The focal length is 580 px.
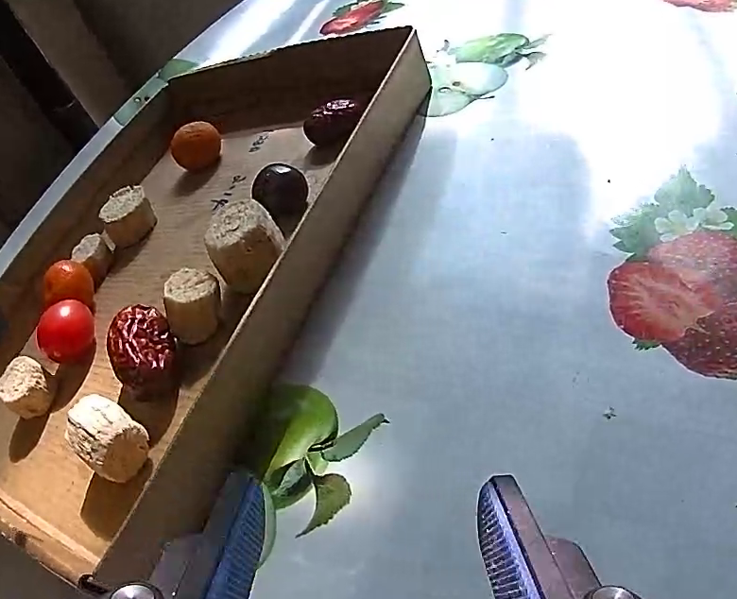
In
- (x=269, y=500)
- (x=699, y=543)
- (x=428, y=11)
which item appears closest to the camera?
(x=699, y=543)

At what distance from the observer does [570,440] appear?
0.15m

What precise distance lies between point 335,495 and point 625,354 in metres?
0.10

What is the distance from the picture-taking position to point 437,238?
0.749ft

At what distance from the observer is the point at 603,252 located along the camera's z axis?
19.3 cm

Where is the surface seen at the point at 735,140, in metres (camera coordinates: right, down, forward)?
(0.154, -0.070, 0.203)

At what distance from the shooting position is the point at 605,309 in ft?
0.59

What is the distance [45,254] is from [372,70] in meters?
0.22

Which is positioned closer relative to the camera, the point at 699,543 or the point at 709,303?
the point at 699,543

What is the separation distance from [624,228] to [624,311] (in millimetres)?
38

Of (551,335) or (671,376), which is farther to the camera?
(551,335)

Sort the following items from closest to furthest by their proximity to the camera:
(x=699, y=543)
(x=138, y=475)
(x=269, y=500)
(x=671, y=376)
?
(x=699, y=543)
(x=671, y=376)
(x=269, y=500)
(x=138, y=475)

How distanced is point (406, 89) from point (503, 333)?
0.494 ft

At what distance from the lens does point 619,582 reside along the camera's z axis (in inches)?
4.89

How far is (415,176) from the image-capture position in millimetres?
259

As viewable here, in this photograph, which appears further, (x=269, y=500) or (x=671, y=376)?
(x=269, y=500)

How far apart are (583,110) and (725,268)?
0.11 metres

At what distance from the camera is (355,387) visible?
0.642 feet

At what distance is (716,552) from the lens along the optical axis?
0.12 metres

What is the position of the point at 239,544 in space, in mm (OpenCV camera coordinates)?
(-23, 43, 94)

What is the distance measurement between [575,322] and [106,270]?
24.8 centimetres

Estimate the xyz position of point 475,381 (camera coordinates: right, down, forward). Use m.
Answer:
(0.034, 0.026, 0.180)

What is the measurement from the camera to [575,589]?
0.08m
